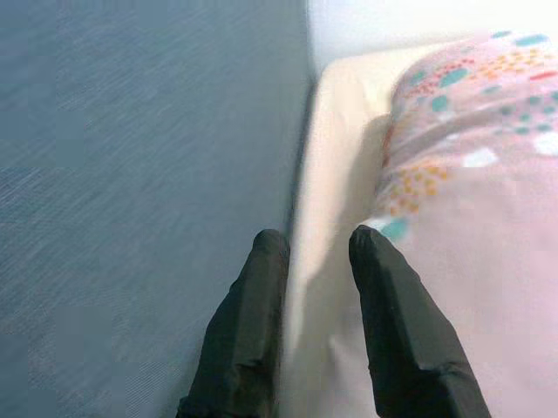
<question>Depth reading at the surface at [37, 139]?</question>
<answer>It's about 11.6 centimeters away.</answer>
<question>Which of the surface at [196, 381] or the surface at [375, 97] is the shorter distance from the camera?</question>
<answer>The surface at [196, 381], it seems.</answer>
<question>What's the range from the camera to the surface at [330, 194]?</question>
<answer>That's 43.8 centimeters.</answer>
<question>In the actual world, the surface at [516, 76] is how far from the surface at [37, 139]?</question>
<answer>Around 34.5 centimeters.</answer>
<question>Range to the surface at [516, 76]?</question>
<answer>The camera is 29.9 centimeters from the surface at [516, 76].</answer>
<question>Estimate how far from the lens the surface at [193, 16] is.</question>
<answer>I'd say 21.0 centimeters.</answer>
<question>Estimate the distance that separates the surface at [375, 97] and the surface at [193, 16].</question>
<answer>About 44.4 centimeters apart.</answer>
